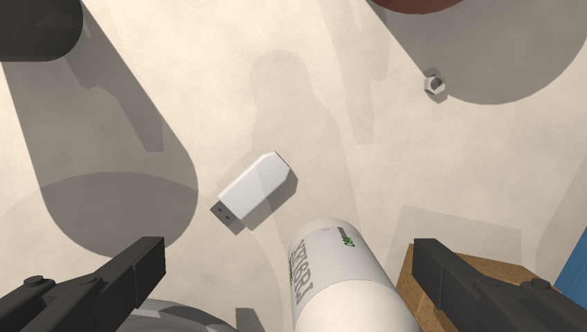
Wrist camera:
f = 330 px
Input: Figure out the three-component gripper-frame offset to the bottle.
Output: 2.0 centimetres to the right, then 0.4 centimetres down, then 1.5 centimetres back
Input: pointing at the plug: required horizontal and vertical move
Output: 2.1 centimetres to the left, then 2.0 centimetres up
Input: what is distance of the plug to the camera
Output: 18.0 centimetres
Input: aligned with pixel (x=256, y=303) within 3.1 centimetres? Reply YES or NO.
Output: NO
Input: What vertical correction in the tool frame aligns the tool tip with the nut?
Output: 7.6 centimetres up
